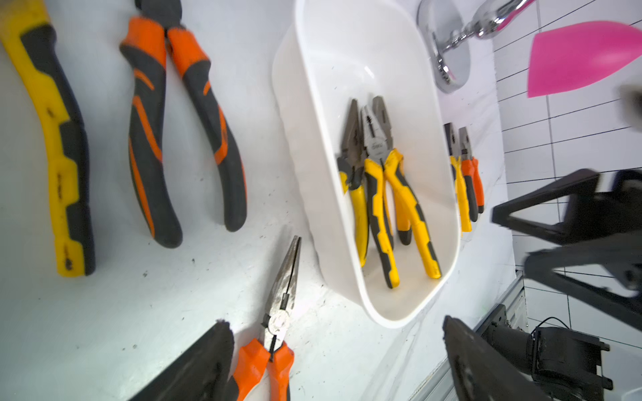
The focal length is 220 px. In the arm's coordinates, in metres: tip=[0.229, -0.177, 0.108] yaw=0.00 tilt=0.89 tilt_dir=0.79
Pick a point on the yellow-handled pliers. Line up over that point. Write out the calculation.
Yellow-handled pliers: pixel (384, 162)
Where the gripper would land: (249, 286)
Error right in the image ≈ 0.119 m
Error up in the image ≈ 0.101 m
Image right, in the arm's axes = (cos(yaw), sin(yaw)) = (cos(0.00), sin(0.00)) = (1.000, 0.000)
Image up, in the arm's axes = (-sin(yaw), cos(yaw)) = (0.000, 1.000)
Move = error right × image right + error up × image up = 0.119 × (1.000, 0.000) + 0.101 × (0.000, 1.000) = (0.119, 0.101) m
Target = tip + move = (0.229, -0.177) + (0.119, 0.101) = (0.348, -0.076) m
Distance to move = √(0.119² + 0.101²) = 0.156 m
Already lined up (within 0.02 m)? 0.156 ≥ 0.02, so no
